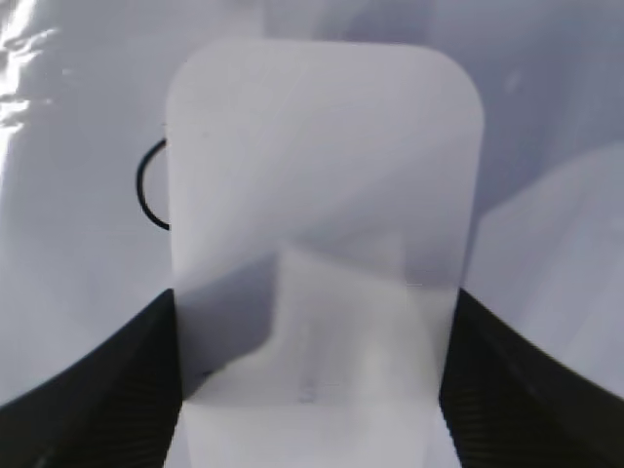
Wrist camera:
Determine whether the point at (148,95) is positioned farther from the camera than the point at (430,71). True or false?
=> true
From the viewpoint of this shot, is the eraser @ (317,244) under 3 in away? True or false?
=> false
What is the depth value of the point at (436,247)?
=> That's 4.0 in.
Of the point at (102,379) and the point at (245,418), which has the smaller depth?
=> The point at (102,379) is closer to the camera.
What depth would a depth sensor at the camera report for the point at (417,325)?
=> Depth: 4.2 in.
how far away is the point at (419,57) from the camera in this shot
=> It's about 3.6 in away.
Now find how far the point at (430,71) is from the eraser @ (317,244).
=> About 1.6 in, straight-line.
